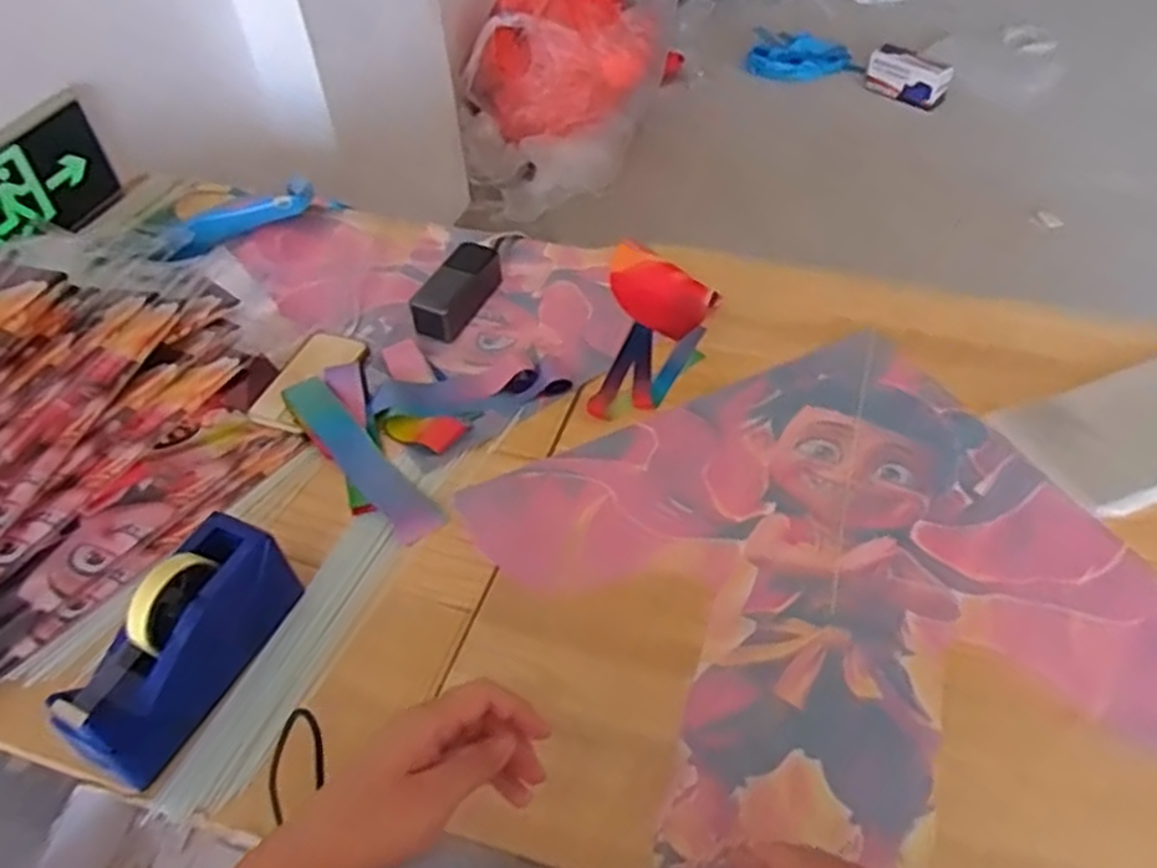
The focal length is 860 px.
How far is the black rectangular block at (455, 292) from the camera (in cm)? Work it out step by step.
Opposite edges: (492, 247), (419, 334)
Physical size: about 14.0 cm
Size in the image = sqrt((492 - 419)^2 + (334 - 247)^2) = 114 px
Distance from the camera = focal length * physical size / size in the image = 860 * 14.0 / 114 = 105.6 cm
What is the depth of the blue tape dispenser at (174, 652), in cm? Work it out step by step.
Opposite edges: (267, 532), (85, 758)
Physical size: about 23.7 cm
Size in the image = sqrt((267 - 85)^2 + (758 - 532)^2) = 290 px
Distance from the camera = focal length * physical size / size in the image = 860 * 23.7 / 290 = 70.3 cm
